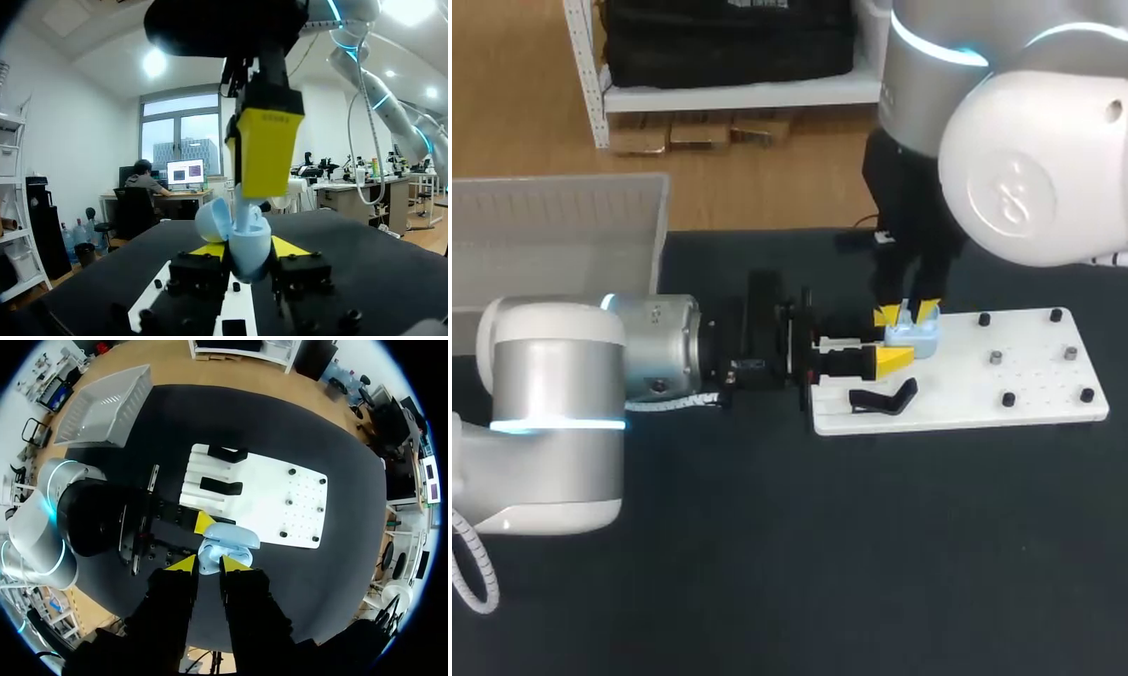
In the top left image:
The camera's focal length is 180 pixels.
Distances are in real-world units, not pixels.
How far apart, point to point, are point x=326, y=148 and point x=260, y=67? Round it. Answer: 10 feet
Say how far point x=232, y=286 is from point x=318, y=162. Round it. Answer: 9 feet
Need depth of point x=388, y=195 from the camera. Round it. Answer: 4 feet
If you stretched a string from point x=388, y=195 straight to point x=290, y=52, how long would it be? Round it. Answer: 7 feet
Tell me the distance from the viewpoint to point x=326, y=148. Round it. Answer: 8 feet
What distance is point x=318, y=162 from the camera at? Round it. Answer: 8 feet
